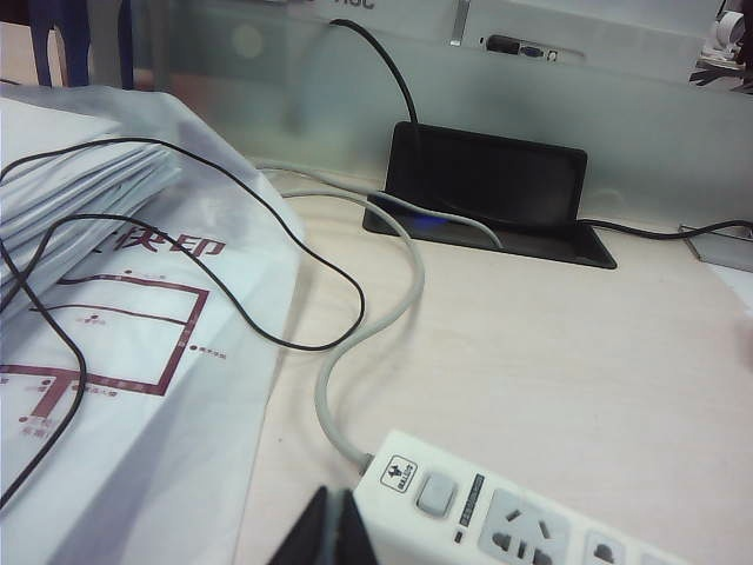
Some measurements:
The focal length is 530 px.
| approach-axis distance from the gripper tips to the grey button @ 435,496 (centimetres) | 9.5 |
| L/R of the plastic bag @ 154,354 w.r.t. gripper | left |
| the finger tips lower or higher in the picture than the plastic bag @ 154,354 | lower |
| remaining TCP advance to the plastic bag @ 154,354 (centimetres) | 17.5 |
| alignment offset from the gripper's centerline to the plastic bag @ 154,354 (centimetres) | left: 12.1, down: 9.9 |
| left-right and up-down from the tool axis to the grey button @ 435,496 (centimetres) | right: 3.0, down: 11.5 |
